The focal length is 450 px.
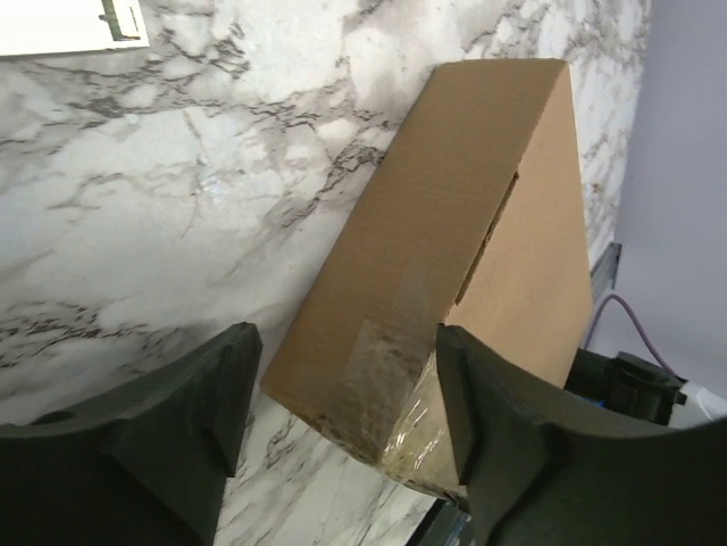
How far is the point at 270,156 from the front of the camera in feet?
0.52

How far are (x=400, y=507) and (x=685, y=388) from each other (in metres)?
0.39

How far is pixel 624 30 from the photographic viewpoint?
0.49 m

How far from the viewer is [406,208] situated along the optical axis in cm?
18.6

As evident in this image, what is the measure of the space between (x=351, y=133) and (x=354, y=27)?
0.04 meters

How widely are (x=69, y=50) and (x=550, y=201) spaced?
19.5cm

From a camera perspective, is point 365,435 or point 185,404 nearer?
point 185,404

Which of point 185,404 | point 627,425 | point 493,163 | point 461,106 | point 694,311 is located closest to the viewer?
point 627,425

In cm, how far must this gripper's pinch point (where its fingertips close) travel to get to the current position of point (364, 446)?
3.8

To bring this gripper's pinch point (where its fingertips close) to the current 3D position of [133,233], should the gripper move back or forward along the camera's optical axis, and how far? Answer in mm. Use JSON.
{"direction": "back", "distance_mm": 23}

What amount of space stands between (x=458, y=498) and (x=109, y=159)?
0.18 meters

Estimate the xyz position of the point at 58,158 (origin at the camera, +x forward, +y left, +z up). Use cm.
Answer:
(10.8, 7.6, 2.9)

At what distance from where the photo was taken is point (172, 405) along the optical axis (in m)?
0.08

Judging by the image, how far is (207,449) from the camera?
10.2 centimetres

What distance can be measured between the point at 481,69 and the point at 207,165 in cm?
13.6

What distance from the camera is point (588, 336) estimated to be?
817mm

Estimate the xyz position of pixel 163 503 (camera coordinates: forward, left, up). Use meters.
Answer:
(0.080, 0.037, -0.041)

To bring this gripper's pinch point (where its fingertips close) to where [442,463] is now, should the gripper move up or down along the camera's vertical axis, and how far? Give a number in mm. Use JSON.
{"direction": "down", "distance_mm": 57}

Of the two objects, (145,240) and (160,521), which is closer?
(160,521)

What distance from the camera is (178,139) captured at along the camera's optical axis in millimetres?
130

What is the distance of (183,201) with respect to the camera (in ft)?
0.45

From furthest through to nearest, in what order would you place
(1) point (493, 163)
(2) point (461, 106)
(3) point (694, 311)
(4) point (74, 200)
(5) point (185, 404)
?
(3) point (694, 311) > (2) point (461, 106) > (1) point (493, 163) > (4) point (74, 200) > (5) point (185, 404)

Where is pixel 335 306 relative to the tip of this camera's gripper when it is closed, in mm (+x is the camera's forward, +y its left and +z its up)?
(31, 6, 8)

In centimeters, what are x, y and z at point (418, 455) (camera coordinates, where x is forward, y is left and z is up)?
(16.5, -1.9, -6.6)

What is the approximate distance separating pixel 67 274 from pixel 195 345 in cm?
4.8

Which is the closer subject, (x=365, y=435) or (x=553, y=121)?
(x=365, y=435)

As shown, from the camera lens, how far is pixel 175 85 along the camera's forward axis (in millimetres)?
126
